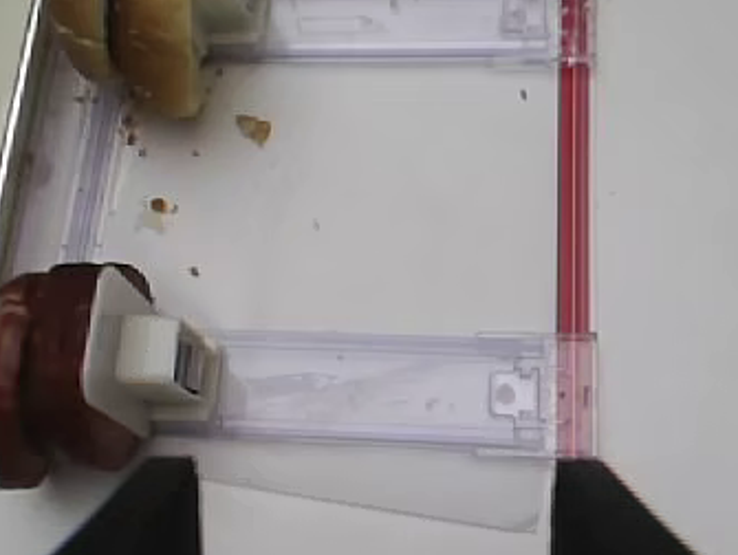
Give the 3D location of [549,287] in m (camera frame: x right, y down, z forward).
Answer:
(0.057, 0.003, 0.338)

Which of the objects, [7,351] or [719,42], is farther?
[719,42]

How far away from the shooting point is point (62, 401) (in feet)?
0.94

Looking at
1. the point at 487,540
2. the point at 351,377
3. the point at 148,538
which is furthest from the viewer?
the point at 351,377

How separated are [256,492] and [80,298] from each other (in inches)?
3.18

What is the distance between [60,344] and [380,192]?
0.388 ft

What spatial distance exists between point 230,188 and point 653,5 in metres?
0.16

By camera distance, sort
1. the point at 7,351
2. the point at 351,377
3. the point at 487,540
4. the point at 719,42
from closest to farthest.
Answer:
the point at 7,351, the point at 487,540, the point at 351,377, the point at 719,42

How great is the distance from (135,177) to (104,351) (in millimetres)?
94

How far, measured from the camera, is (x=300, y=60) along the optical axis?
14.86 inches

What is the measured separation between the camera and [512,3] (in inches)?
14.76

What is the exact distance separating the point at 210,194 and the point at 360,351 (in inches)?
3.03

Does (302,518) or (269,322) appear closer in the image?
(302,518)

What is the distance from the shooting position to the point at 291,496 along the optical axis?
0.33 m

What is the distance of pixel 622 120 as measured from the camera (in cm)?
35.5

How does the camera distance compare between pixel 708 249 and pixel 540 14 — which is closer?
pixel 708 249

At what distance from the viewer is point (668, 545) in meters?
0.10

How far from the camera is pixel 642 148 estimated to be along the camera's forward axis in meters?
0.35

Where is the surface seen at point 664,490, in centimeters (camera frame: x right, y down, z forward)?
(8.5, 6.1, 31.3)

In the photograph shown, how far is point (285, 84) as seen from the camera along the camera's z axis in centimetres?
37.6

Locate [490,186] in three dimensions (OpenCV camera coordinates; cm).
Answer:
(4.0, -3.0, 35.3)

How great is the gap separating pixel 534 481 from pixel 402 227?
0.299 ft

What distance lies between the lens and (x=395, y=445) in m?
0.33
